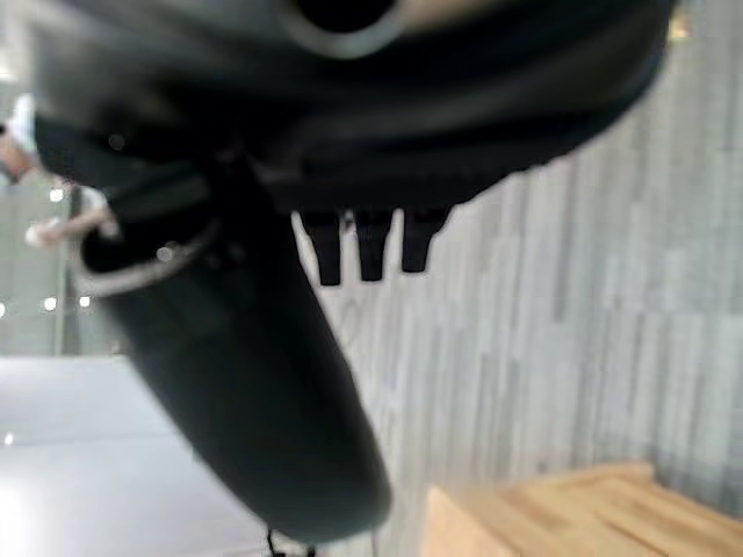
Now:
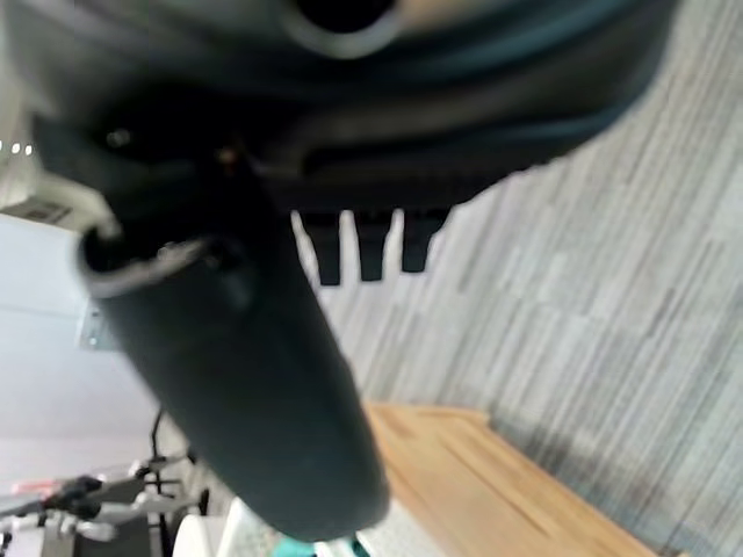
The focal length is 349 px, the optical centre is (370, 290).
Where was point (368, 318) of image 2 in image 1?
[459, 375]
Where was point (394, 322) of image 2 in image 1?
[489, 373]
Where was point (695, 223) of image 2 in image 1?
out of view
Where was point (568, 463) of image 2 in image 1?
out of view
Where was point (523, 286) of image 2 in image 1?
[637, 298]
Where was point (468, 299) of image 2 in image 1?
[572, 329]
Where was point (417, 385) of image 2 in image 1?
[541, 443]
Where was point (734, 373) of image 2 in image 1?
out of view
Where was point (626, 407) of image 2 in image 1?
out of view
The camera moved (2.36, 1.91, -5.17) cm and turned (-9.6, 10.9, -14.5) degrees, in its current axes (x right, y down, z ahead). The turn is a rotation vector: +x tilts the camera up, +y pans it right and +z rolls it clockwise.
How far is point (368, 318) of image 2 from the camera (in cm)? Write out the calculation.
In image 1: (459, 375)
Lens distortion: small
Corrected for the turn = (459, 375) rotated by (9.6, -10.9, 14.5) degrees = (374, 324)
Shift in x = 374 − 368 = 6 px, too small to triangulate
Estimated depth ≈ 139.7 cm
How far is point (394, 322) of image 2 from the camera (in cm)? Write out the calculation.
In image 1: (489, 373)
Lens distortion: small
Corrected for the turn = (489, 373) rotated by (9.6, -10.9, 14.5) degrees = (401, 328)
Shift in x = 401 − 394 = 7 px, too small to triangulate
Estimated depth ≈ 126.9 cm
